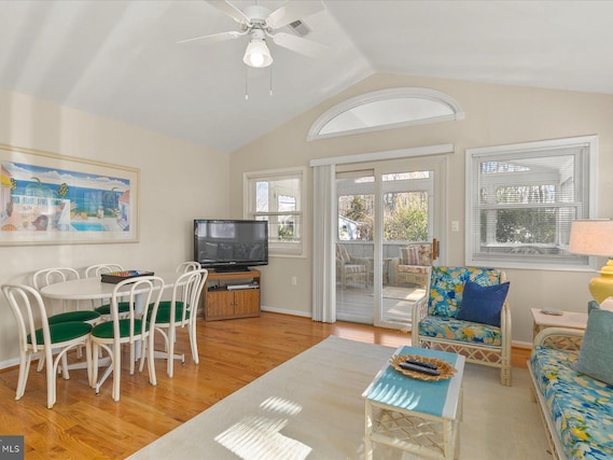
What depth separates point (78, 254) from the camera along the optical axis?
11.5ft

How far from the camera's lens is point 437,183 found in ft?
13.5

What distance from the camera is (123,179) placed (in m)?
3.96

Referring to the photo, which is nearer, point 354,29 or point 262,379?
point 262,379

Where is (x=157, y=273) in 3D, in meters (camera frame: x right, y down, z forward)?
(-1.87, 0.54, 4.10)

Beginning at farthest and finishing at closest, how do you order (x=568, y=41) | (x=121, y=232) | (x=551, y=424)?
(x=121, y=232)
(x=568, y=41)
(x=551, y=424)

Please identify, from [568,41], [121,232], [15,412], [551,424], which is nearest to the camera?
[551,424]

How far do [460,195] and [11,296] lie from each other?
4.34m

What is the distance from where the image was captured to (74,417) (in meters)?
2.20

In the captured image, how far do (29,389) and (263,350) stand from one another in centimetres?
199

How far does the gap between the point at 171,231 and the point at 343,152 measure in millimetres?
2655

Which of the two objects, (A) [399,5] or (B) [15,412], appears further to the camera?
(A) [399,5]

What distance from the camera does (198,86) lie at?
3758 mm

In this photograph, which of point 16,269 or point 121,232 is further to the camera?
point 121,232

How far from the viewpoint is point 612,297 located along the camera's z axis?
2611 mm

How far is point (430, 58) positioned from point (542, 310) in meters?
2.72

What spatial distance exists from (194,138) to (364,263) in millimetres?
3047

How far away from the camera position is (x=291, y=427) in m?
2.15

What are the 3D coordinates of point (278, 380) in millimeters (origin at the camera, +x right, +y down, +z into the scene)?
(-240, 1273, 2797)

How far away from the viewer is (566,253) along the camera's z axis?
354 cm

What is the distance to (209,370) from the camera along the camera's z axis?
118 inches

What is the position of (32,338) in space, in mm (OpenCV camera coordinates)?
(-1970, 783, 2316)

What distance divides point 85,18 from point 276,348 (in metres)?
3.41
